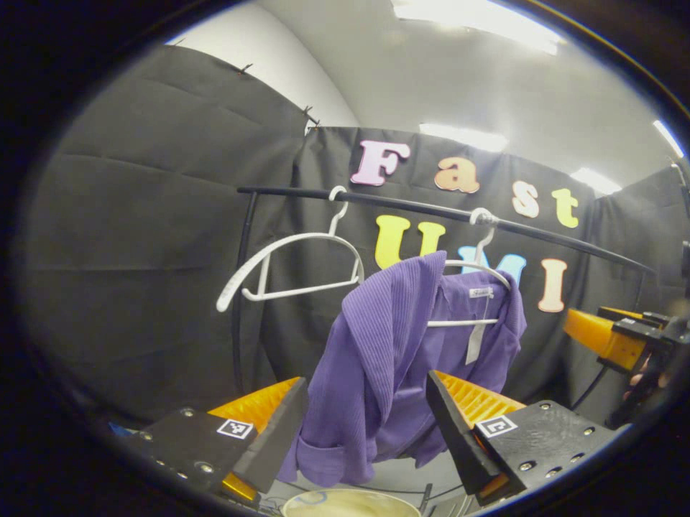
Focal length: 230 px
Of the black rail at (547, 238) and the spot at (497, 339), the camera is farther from the spot at (497, 339).
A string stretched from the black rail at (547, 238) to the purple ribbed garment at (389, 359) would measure 0.34 m.
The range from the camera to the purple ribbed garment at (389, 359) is 0.23 m.
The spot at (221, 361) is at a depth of 0.89 m.
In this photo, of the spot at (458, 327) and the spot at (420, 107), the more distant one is the spot at (420, 107).
